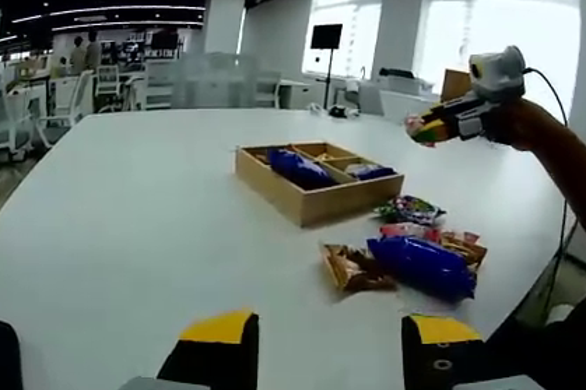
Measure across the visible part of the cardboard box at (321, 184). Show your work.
Physical size ≈ 24.2 cm
Opposite edges: (249, 184), (402, 184)
Size in pixels = 402 - 249 = 153 px
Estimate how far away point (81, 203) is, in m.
0.304
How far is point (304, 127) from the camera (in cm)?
95.4
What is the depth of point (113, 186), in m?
0.369
